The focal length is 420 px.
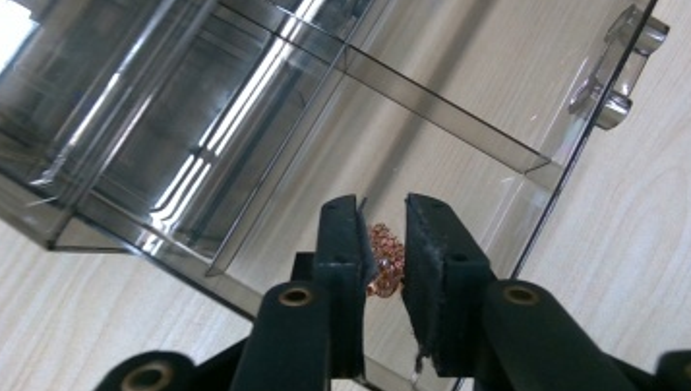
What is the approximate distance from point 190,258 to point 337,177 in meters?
0.077

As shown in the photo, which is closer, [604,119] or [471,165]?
[604,119]

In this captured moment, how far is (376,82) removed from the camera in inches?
8.03

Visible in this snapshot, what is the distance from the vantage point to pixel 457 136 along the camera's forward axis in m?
0.198

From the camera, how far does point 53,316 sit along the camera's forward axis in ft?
0.630

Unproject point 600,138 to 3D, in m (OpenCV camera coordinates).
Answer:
(0.120, -0.027, 0.195)

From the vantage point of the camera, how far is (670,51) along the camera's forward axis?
201mm

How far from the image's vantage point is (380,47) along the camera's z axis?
0.207 metres

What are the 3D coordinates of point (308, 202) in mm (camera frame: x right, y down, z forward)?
(-17, 3, 196)

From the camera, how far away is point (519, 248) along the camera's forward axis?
0.188 m

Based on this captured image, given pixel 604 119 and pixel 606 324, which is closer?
pixel 604 119

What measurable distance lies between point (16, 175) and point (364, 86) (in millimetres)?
146

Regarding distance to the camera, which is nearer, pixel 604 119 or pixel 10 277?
pixel 604 119

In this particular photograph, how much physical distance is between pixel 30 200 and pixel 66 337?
12.9 centimetres

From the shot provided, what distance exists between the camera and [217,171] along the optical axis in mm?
200

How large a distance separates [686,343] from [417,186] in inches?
5.30

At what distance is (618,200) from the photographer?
190 mm
